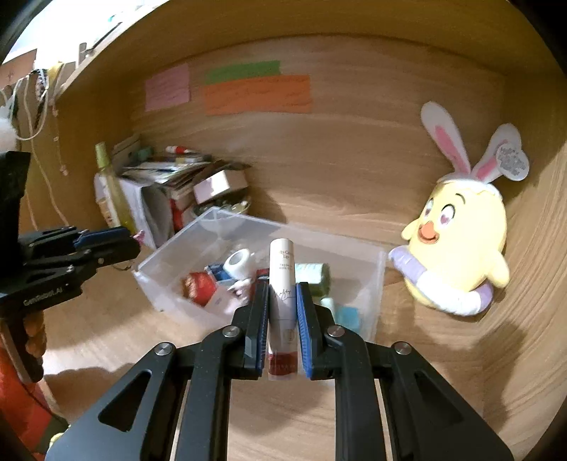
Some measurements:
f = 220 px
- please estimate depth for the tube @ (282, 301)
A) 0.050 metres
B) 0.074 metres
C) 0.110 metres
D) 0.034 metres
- C
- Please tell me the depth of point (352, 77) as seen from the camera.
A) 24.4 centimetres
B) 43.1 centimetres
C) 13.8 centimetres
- A
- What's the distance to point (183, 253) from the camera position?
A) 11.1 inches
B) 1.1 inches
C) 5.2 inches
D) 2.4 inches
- A
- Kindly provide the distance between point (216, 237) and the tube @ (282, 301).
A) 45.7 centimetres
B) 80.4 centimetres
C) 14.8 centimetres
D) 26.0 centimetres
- D
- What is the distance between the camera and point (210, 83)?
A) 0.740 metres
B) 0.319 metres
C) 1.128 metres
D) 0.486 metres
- B
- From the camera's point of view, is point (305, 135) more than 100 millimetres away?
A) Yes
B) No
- A
